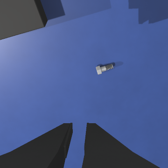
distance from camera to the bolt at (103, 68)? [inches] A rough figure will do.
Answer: 12 inches
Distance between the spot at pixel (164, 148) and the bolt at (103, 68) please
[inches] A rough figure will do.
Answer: 10 inches
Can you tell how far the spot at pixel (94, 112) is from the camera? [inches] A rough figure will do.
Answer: 14 inches
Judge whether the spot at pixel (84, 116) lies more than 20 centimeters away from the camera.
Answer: yes
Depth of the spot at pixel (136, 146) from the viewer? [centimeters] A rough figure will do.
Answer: 40 centimeters
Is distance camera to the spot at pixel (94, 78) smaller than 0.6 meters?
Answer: yes
